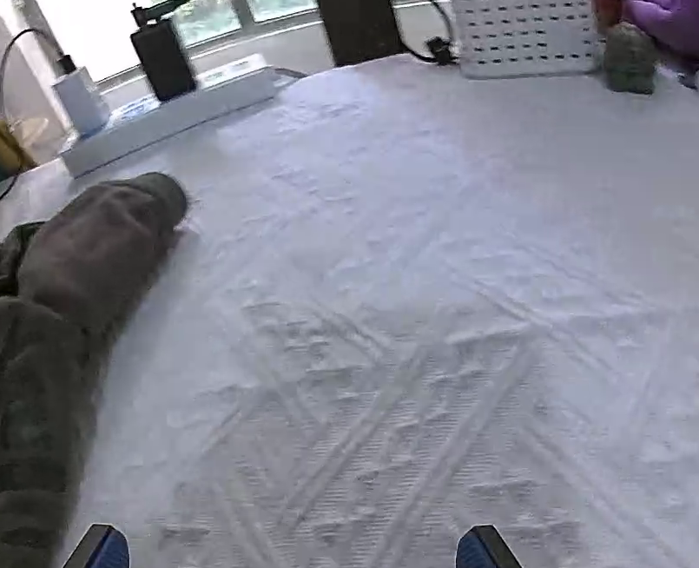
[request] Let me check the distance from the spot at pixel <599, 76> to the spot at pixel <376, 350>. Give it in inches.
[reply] Roughly 10.5 in in a straight line.
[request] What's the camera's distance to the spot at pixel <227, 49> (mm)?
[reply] Around 1772 mm.
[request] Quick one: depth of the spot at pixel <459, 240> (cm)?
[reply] 21.2 cm from the camera.
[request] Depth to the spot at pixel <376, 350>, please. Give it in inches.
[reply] I'd estimate 7.0 in.
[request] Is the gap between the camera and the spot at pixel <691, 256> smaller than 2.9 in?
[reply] no
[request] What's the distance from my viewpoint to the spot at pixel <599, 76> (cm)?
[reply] About 31.3 cm.
